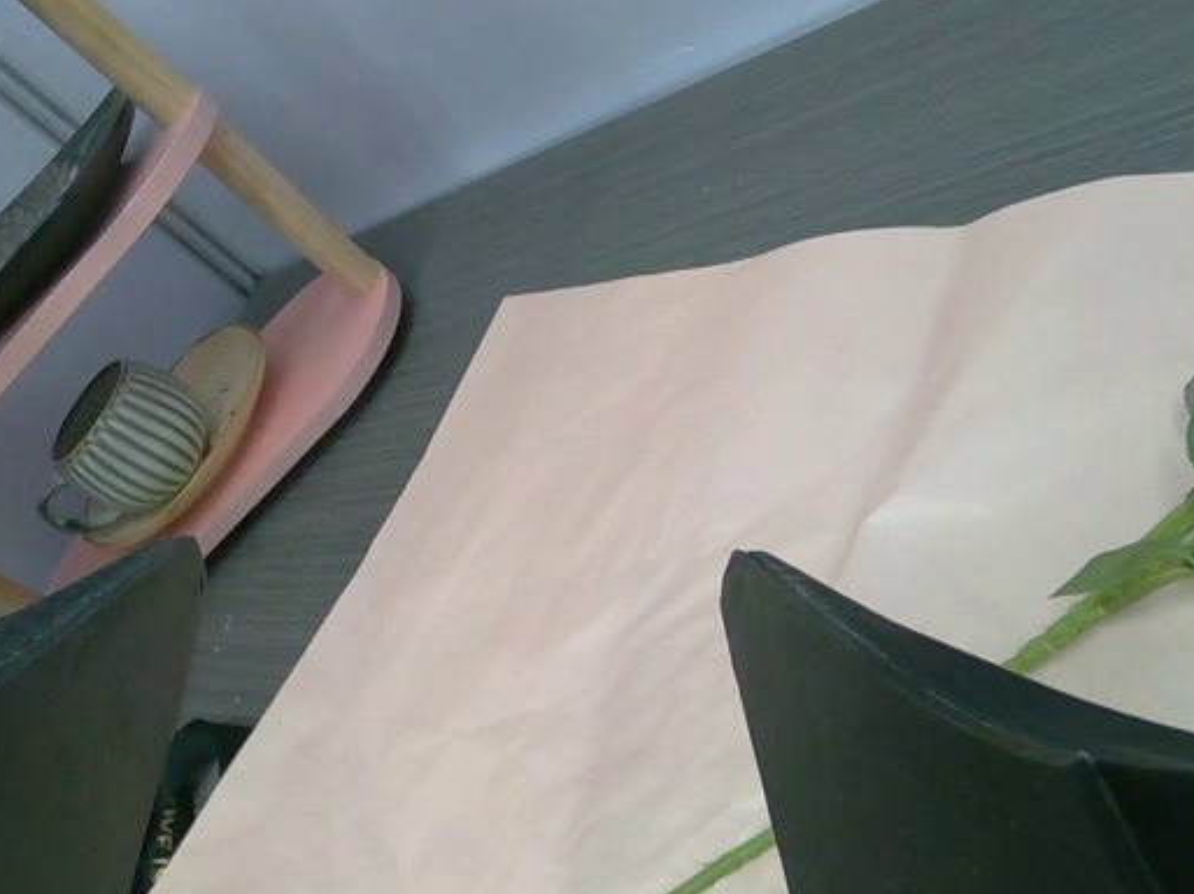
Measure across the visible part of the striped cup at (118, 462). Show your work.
Actual span ≈ 13.1 cm
Edges: (73, 530), (175, 377)
Apparent span = √((175 − 73)² + (530 − 377)²) = 184 px
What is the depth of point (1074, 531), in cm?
26.7
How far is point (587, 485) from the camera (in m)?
0.419
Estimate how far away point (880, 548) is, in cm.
30.5
